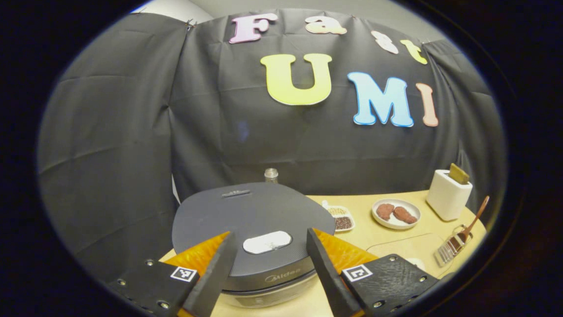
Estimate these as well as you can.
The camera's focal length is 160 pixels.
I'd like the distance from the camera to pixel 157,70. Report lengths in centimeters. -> 54.1cm
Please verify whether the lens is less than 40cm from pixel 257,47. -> no
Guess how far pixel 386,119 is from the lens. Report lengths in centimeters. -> 61.2cm
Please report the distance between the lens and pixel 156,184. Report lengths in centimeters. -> 61.2cm
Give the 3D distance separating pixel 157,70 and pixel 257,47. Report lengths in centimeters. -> 58.7cm
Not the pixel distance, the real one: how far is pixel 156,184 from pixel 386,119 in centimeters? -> 120.2cm
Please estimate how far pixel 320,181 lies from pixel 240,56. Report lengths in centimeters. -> 83.6cm
